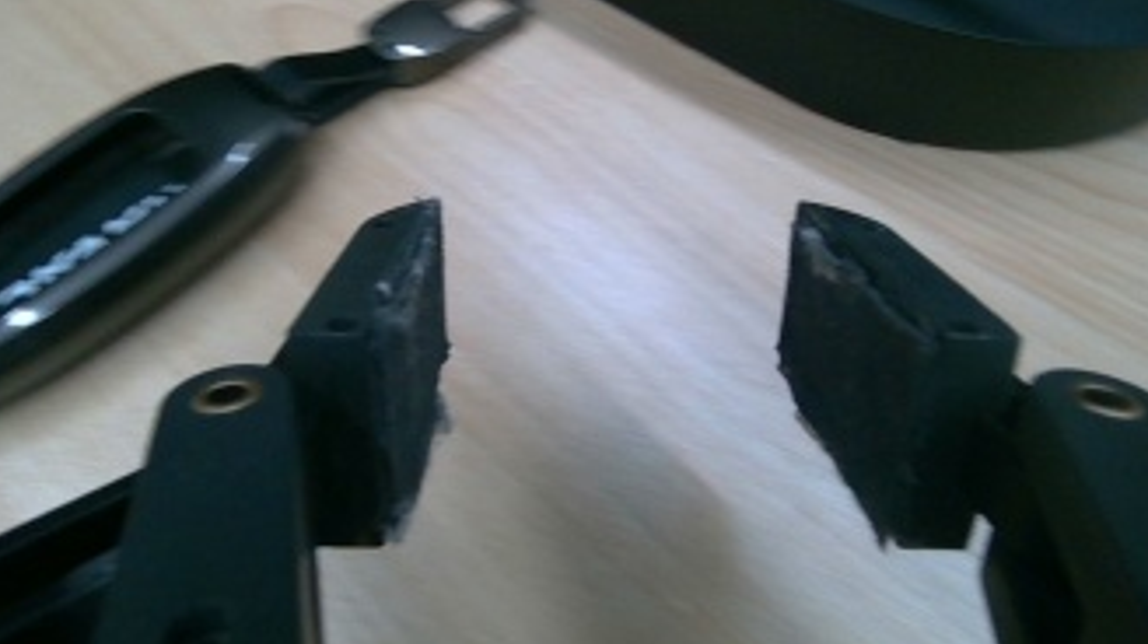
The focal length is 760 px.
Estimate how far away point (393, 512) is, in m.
0.076
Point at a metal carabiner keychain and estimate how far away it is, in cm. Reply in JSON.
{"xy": [96, 225], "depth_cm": 13.4}
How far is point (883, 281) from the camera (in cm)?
7.8
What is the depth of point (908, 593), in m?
0.115
